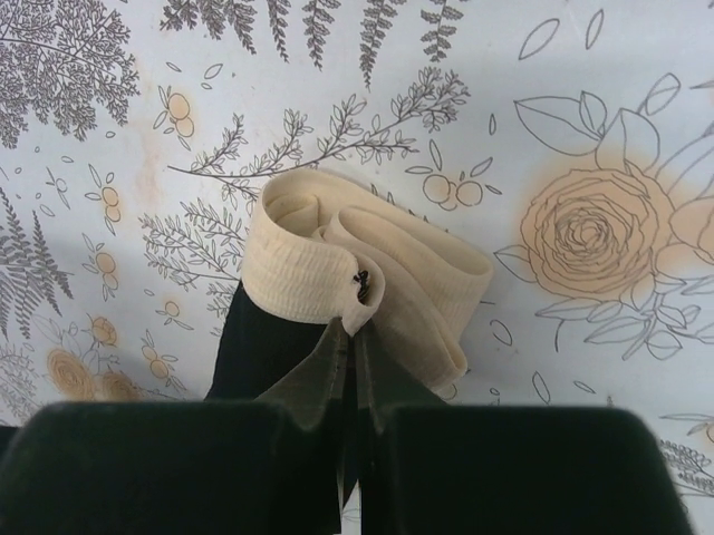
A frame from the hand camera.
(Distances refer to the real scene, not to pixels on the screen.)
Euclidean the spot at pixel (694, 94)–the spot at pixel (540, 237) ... 52mm
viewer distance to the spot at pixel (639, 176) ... 120mm
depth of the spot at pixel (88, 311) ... 235mm
